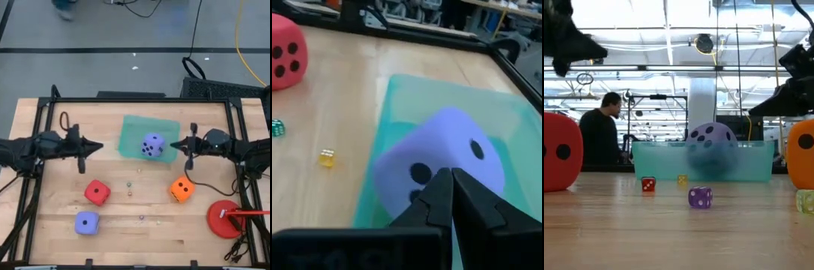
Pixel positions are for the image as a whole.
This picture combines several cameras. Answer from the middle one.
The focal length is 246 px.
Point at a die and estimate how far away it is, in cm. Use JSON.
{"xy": [444, 153], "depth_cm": 16.3}
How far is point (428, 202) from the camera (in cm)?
7.2
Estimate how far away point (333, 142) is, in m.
0.291
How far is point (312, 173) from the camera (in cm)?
24.9
